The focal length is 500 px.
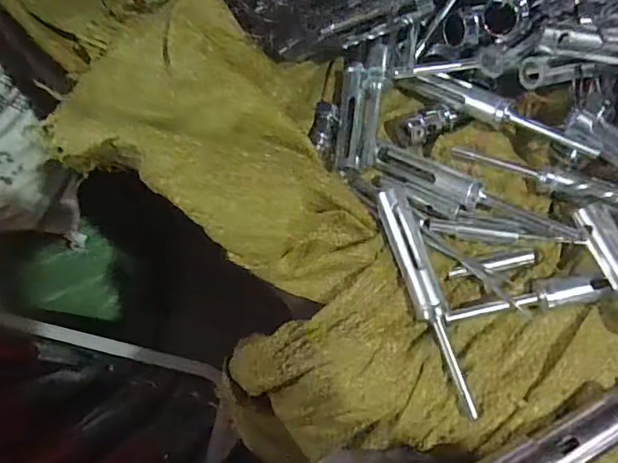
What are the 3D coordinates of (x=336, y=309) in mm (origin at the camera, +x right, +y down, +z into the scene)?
(15, 43, 274)

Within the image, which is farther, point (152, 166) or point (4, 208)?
point (4, 208)

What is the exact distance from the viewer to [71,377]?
1.891 feet

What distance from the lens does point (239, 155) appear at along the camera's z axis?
0.263 m

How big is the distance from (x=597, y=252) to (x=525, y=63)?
0.115m

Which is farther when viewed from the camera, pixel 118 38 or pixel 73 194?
pixel 73 194

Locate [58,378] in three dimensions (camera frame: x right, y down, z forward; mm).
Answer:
(-278, 163, 560)

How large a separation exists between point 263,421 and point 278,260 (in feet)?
0.409

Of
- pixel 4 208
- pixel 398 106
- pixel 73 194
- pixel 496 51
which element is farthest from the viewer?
pixel 73 194

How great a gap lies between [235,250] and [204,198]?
0.034 m

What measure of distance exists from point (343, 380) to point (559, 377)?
0.378ft

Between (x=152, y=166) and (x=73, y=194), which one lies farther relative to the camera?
(x=73, y=194)

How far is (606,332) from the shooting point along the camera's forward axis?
0.279m

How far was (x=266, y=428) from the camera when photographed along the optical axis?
0.335m

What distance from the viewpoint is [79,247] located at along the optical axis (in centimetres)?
62.8

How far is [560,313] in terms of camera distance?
0.938 ft

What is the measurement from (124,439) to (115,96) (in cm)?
34.1

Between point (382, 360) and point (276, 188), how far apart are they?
0.110 meters

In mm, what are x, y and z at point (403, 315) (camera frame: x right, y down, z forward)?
(53, 48, 281)

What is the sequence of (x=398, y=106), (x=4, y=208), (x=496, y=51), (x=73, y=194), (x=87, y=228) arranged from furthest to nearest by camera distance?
1. (x=87, y=228)
2. (x=73, y=194)
3. (x=4, y=208)
4. (x=398, y=106)
5. (x=496, y=51)

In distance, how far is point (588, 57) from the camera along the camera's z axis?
278 mm

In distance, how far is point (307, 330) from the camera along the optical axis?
275 mm

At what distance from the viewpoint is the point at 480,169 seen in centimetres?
30.7
